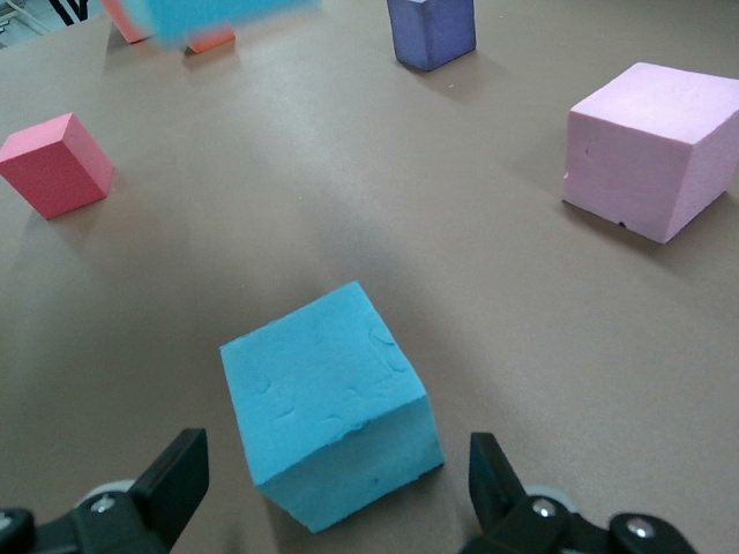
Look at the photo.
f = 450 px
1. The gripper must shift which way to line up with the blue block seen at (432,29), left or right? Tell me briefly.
Right, no doubt.
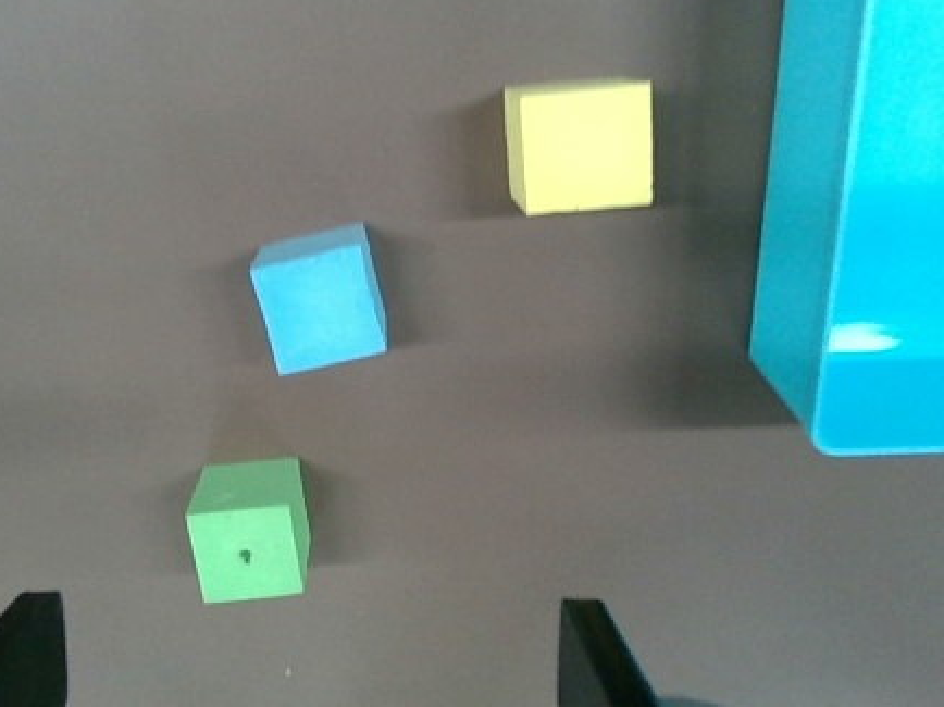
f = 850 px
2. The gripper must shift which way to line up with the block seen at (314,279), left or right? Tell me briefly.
Left, no doubt.
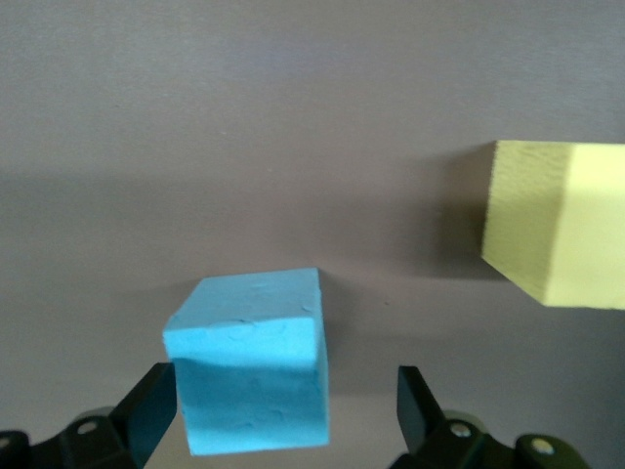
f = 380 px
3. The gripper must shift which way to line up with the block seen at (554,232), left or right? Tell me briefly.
Right, no doubt.
